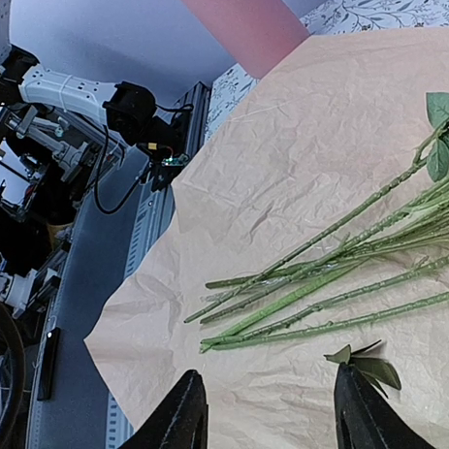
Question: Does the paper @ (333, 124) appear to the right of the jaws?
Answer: Yes.

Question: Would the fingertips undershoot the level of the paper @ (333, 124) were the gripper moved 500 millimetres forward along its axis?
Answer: No.

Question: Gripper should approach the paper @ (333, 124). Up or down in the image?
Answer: Up.

